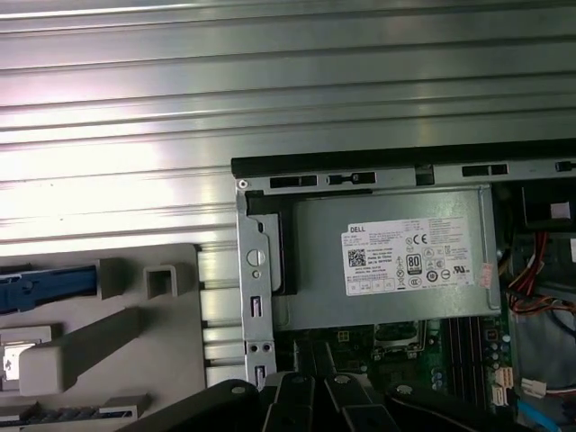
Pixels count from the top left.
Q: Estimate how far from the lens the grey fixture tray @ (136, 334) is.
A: 35.4 centimeters
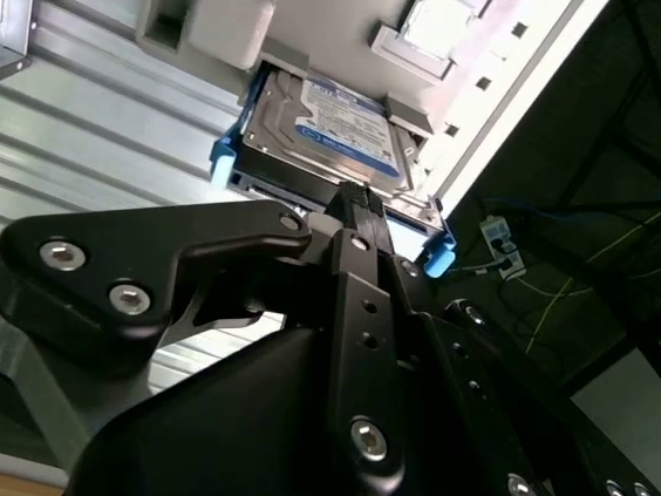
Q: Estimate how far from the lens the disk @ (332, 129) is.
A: 24.7 centimeters
